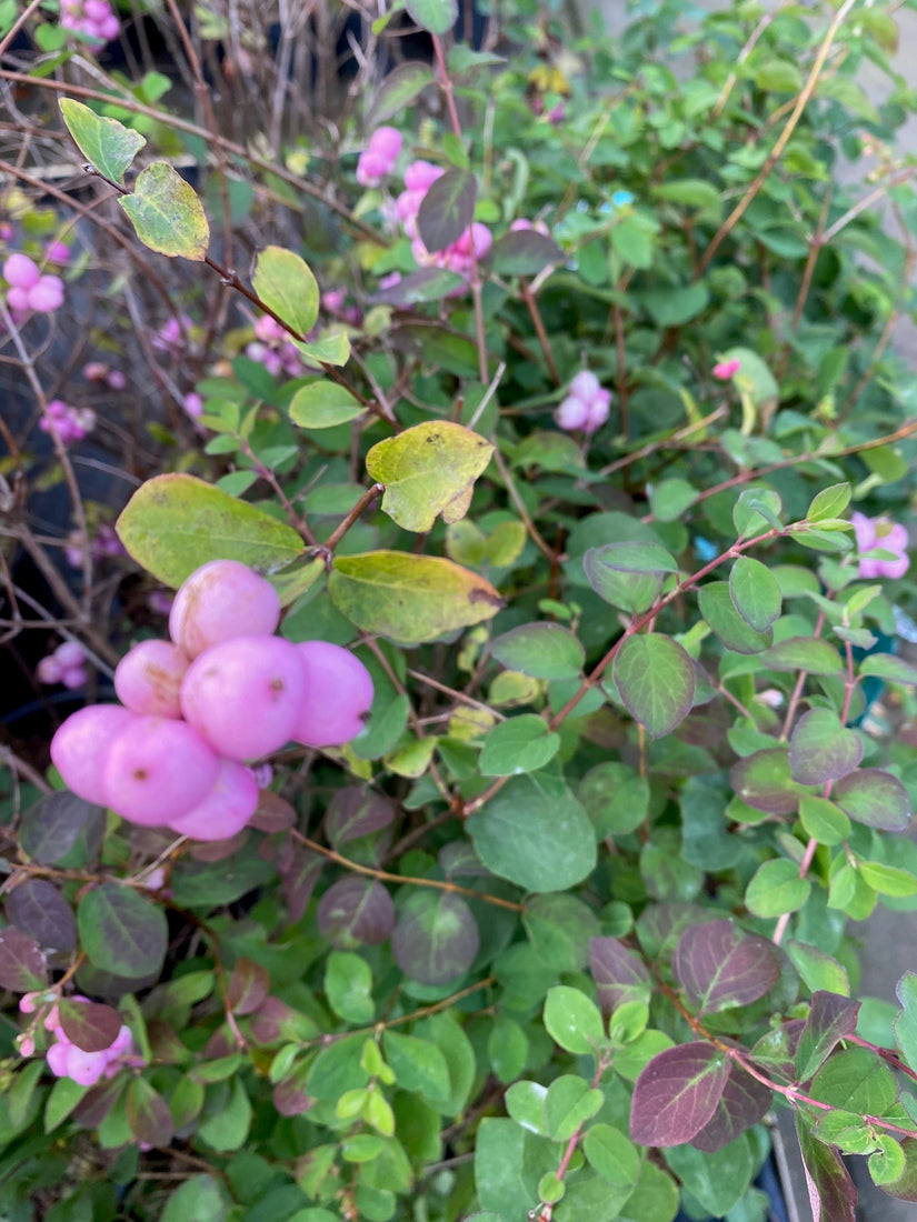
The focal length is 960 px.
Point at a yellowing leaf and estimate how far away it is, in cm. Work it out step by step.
Pixel: (410, 596)
Edges: (328, 586), (501, 606)
Span in pixels = √((501 - 328)² + (606 - 586)²) = 174 px
True span ≈ 2.8 cm
Distance from the camera = focal length · true span / span in pixels = 960 · 2.8 / 174 = 15.4 cm
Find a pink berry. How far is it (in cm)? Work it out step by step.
Pixel: (245, 695)
Edges: (203, 735), (295, 645)
Span in pixels = √((295 - 203)² + (735 - 645)²) = 129 px
True span ≈ 1.6 cm
Distance from the camera = focal length · true span / span in pixels = 960 · 1.6 / 129 = 11.9 cm
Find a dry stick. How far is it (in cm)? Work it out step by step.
Pixel: (402, 877)
Edges: (290, 832), (522, 911)
Span in pixels = √((522 - 290)² + (911 - 832)²) = 245 px
True span ≈ 5.5 cm
Distance from the camera = focal length · true span / span in pixels = 960 · 5.5 / 245 = 21.6 cm
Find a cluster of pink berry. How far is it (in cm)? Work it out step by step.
Pixel: (210, 709)
Edges: (81, 797), (322, 640)
Span in pixels = √((322 - 81)² + (797 - 640)²) = 288 px
True span ≈ 3.8 cm
Distance from the camera = focal length · true span / span in pixels = 960 · 3.8 / 288 = 12.7 cm
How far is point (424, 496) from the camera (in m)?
0.141
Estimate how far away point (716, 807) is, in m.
0.216
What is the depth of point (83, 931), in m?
0.194
